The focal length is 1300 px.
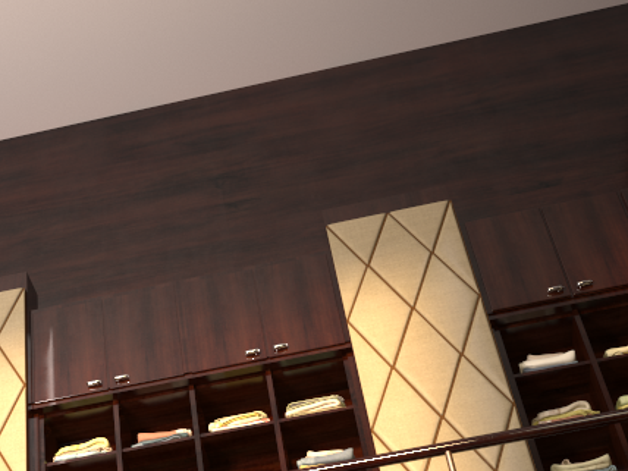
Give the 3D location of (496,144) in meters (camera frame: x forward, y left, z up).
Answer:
(6.98, -0.95, 0.48)

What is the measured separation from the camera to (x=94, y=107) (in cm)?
747

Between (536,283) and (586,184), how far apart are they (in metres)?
0.98

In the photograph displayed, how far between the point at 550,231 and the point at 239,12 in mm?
2158

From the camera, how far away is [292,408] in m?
5.81

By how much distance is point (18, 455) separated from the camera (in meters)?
5.62

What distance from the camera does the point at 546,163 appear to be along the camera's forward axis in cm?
685

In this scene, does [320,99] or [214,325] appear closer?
[214,325]

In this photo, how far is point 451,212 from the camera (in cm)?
622

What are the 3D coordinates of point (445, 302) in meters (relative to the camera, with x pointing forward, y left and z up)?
(5.87, -0.58, -0.30)

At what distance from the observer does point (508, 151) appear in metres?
6.93

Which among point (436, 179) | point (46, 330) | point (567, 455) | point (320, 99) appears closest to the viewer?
point (567, 455)

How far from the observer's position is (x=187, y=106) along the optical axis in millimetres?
7497

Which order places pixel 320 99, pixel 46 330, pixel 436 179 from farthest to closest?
pixel 320 99
pixel 436 179
pixel 46 330

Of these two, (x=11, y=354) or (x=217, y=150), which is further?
(x=217, y=150)

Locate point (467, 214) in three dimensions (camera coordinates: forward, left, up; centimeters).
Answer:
(669, -76, 10)

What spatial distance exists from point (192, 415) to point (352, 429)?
718mm

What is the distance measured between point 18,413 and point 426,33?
324 cm

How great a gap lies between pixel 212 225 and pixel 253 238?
0.25 m

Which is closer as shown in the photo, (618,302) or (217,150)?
(618,302)

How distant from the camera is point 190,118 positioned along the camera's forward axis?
7.43m

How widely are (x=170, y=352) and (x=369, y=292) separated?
37.3 inches

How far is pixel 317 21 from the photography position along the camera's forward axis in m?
7.27
